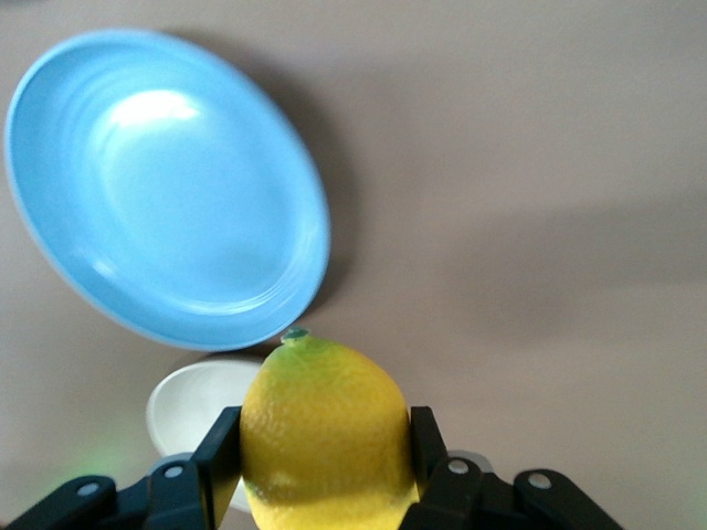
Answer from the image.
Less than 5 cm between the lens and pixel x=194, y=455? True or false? false
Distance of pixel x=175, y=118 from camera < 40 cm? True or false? true
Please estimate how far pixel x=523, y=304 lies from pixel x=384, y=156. ~12.5 cm
